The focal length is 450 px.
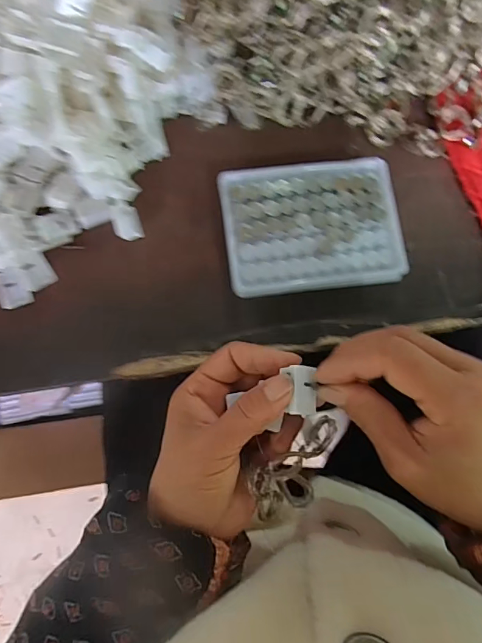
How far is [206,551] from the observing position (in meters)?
0.249

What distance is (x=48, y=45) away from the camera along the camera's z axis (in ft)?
0.975

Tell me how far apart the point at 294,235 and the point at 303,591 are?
231mm

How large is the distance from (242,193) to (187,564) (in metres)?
0.253

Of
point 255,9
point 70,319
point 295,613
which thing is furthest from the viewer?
point 70,319

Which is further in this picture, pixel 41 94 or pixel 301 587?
pixel 41 94

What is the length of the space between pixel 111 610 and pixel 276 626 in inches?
3.61

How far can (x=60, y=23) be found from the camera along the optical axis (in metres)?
0.299

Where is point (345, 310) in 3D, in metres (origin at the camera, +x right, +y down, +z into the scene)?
(0.083, -0.009, 0.357)

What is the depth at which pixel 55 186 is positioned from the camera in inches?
13.21

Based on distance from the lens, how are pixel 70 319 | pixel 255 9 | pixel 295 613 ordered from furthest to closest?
pixel 70 319
pixel 255 9
pixel 295 613

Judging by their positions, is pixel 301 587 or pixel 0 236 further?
pixel 0 236

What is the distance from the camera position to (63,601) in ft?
0.852

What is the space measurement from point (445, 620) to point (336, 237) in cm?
24.2

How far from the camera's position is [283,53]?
311 millimetres

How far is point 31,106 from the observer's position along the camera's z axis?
0.313 metres

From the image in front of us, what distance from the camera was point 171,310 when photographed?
1.166 feet

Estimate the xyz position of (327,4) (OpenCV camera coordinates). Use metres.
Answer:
(0.058, -0.213, 0.301)

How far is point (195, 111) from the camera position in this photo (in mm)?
366

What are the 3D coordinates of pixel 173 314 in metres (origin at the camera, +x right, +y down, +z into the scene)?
(-0.053, -0.006, 0.355)

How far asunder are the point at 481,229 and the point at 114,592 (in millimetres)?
369

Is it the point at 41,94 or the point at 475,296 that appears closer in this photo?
the point at 41,94

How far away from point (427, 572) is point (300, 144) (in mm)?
324
